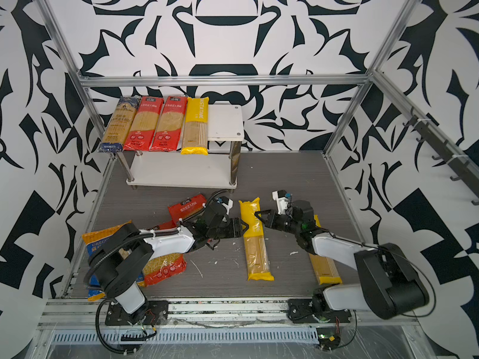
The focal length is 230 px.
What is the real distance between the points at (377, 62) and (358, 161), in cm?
40.8
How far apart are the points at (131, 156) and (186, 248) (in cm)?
66.2
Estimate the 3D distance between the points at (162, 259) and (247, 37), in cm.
88.3
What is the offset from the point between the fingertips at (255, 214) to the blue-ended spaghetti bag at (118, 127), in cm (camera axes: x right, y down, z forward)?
-50.5, -32.3, -9.7
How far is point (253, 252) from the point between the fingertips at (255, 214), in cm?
14.7
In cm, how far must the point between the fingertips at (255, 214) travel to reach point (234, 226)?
16.6
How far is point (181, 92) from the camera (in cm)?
101.7
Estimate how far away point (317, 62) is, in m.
0.924
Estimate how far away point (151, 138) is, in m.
0.784
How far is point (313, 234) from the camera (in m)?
0.672
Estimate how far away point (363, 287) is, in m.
0.475
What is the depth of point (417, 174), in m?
0.742
